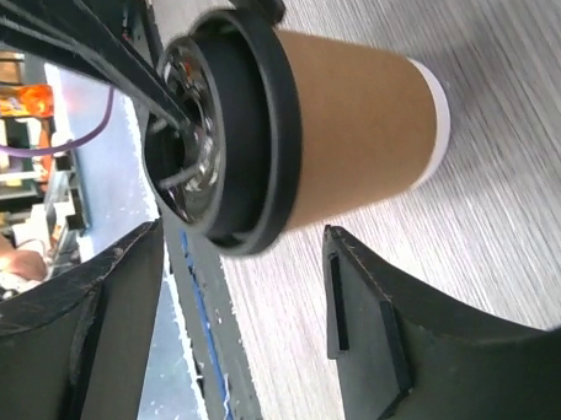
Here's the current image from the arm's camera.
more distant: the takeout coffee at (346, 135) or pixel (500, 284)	pixel (500, 284)
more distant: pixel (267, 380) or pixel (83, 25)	pixel (267, 380)
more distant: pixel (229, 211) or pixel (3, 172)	pixel (3, 172)
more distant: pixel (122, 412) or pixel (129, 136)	pixel (129, 136)
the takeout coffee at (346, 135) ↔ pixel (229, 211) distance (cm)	4.6
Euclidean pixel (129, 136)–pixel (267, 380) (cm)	32.4
